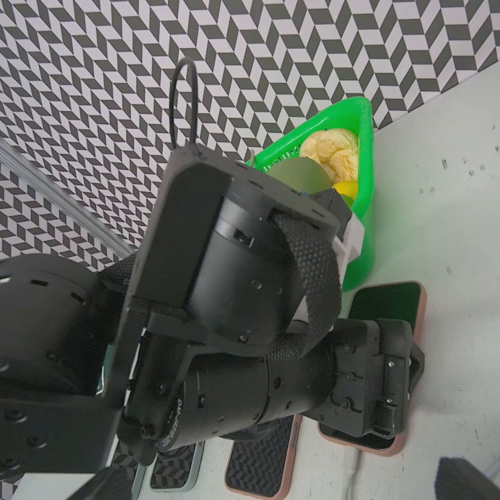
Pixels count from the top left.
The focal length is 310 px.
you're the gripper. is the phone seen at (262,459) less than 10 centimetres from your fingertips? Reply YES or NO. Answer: NO
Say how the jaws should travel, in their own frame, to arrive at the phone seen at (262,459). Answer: 0.7 centimetres to the right, then 16.6 centimetres down, then 12.9 centimetres forward
